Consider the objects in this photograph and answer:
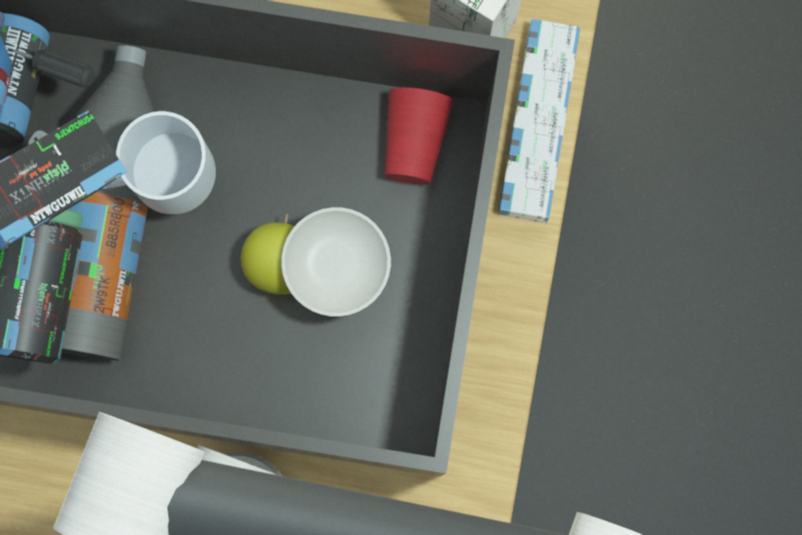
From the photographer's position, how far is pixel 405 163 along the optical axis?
182.9 centimetres

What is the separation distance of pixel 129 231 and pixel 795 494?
4.398 feet

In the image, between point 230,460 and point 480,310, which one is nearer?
point 230,460

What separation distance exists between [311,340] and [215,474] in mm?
579

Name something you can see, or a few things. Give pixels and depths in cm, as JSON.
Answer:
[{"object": "jar", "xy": [38, 289], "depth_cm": 171.2}, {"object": "cup", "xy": [414, 134], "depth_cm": 182.8}]

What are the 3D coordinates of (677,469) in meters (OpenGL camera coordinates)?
(0.417, -0.304, -2.765)

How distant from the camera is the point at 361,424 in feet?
6.079

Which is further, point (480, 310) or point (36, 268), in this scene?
point (480, 310)

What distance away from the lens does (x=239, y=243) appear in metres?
1.876

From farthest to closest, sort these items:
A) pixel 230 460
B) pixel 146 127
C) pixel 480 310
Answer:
pixel 480 310 > pixel 146 127 > pixel 230 460

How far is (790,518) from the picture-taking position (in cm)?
275.7

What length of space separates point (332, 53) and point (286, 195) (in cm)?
16.7

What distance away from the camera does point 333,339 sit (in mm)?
1864

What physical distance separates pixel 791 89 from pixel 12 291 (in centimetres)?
151.7

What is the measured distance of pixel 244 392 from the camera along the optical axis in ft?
6.091

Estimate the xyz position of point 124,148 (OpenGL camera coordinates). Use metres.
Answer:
(-0.261, 0.113, -1.736)

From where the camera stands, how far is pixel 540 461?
2.766 m

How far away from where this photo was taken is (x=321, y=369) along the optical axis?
1.860 metres
